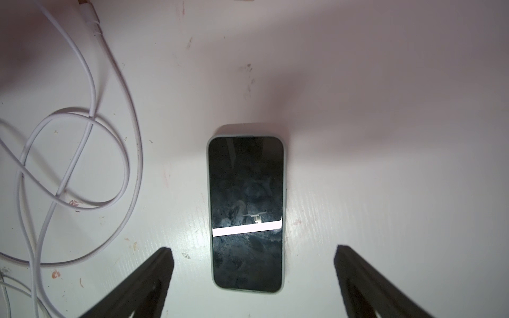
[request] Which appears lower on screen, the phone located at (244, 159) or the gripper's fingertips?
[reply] The gripper's fingertips.
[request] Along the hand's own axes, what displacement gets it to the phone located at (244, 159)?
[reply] Left by 0.8 centimeters; up by 1.1 centimeters; forward by 8.5 centimeters.
